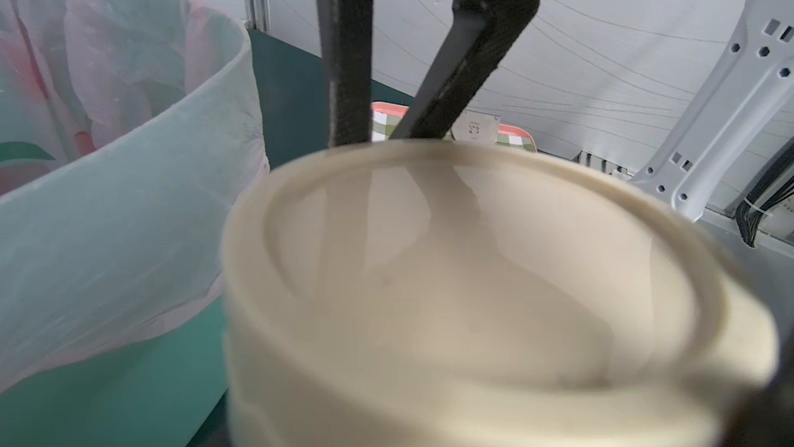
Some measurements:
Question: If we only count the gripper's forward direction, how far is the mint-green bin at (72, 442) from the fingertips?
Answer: approximately 0.045 m

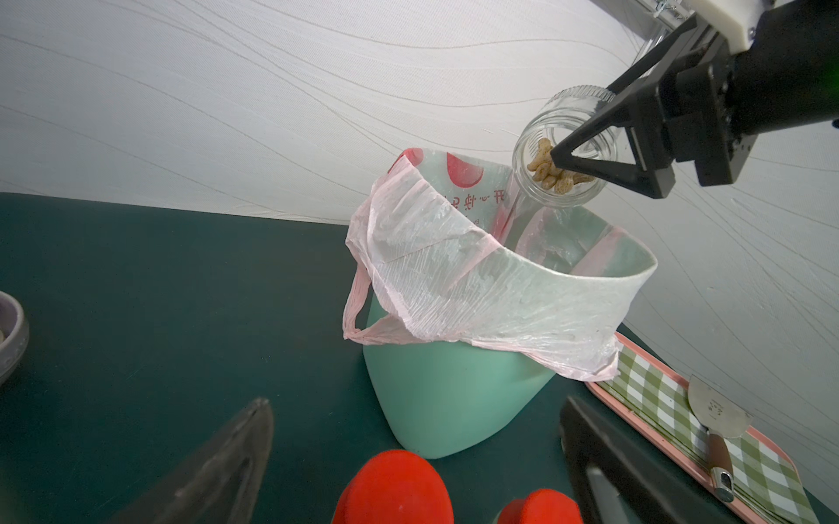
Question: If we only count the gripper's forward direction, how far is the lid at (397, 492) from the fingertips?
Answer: approximately 0.032 m

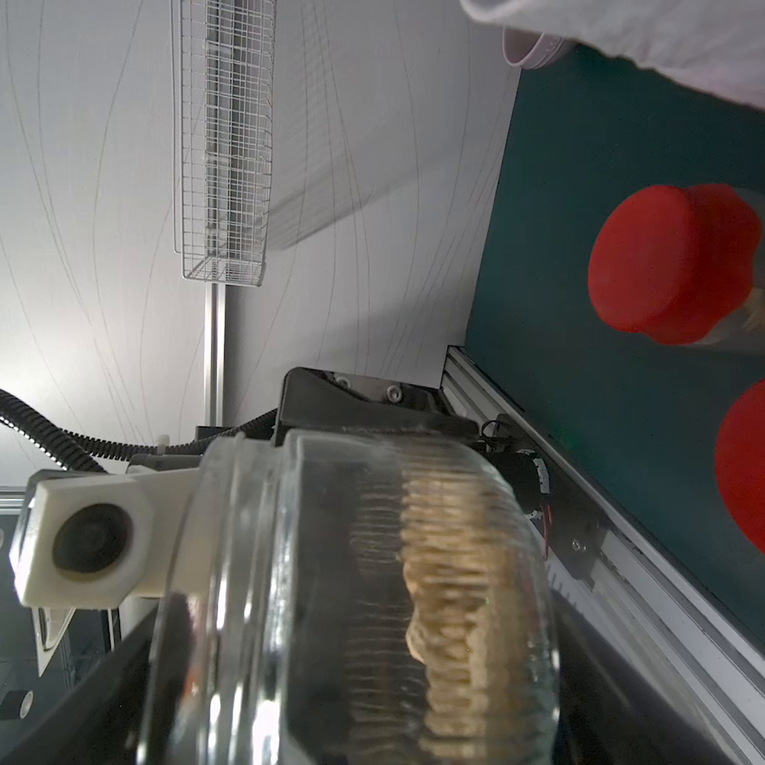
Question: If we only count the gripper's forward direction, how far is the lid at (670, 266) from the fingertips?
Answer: approximately 0.130 m

